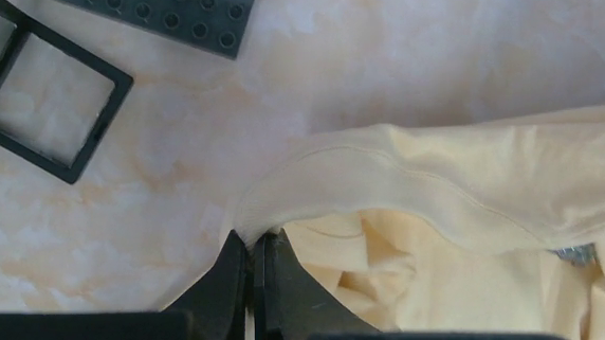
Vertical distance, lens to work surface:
0.274 meters
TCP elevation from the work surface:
0.128 meters
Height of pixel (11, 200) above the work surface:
0.000 meters
